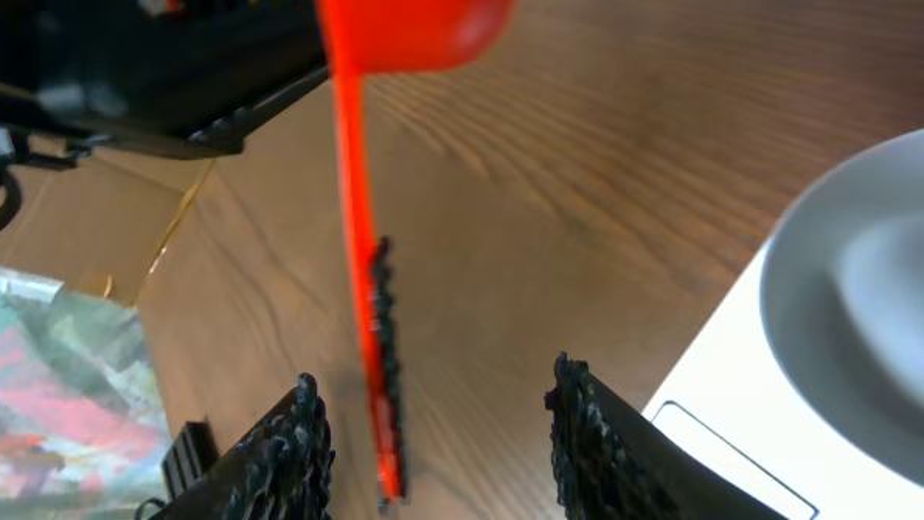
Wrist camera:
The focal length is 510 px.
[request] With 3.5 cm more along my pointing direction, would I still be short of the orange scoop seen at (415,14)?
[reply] No
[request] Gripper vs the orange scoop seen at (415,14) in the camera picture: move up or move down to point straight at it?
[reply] It's up.
